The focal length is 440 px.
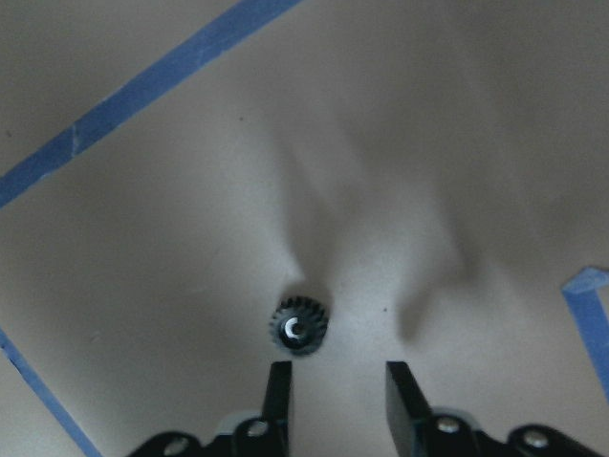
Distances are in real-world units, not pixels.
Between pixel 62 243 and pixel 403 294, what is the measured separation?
0.141m

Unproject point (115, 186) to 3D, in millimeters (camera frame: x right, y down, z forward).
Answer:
(-73, -16, 172)

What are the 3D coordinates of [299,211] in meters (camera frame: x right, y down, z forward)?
(-0.002, -0.006, 0.161)

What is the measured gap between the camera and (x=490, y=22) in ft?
0.419

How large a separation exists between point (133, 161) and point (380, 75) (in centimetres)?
9.5

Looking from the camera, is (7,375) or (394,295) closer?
(394,295)

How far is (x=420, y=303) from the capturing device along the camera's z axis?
16.4cm

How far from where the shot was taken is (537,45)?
0.128 m

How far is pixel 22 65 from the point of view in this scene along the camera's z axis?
0.162m

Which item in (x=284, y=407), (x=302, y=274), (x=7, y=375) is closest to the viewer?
(x=284, y=407)

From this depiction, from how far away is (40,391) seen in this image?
0.224m

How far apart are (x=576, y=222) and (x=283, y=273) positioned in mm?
102

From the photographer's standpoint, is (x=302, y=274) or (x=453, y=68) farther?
(x=302, y=274)

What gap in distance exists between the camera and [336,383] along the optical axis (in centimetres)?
18.5

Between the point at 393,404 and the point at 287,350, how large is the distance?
49 mm

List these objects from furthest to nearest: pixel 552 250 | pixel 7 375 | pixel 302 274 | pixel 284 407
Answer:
1. pixel 7 375
2. pixel 302 274
3. pixel 552 250
4. pixel 284 407

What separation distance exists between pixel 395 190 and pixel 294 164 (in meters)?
0.036

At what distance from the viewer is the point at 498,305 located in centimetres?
15.8

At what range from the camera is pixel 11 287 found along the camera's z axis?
7.95 inches

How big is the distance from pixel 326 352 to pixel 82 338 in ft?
0.373

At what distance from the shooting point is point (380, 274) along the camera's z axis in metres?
0.163

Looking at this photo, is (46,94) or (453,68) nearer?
(453,68)

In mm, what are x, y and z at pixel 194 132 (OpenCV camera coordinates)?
(-39, -34, 158)
